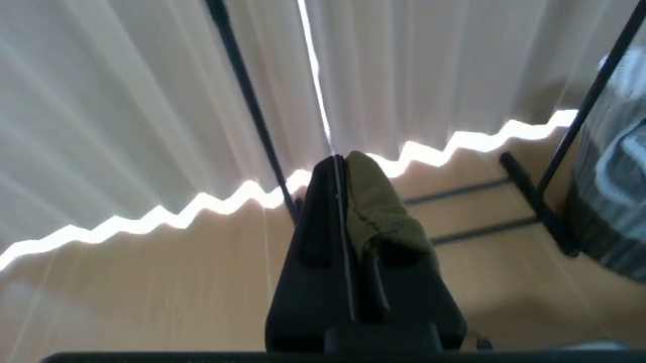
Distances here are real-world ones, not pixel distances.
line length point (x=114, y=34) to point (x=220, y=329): 82cm
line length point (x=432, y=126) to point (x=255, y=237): 70cm
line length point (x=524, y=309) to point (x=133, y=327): 114cm
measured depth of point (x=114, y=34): 72cm
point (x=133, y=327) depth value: 103cm
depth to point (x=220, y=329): 98cm
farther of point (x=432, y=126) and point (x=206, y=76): point (x=432, y=126)
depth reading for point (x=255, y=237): 115cm
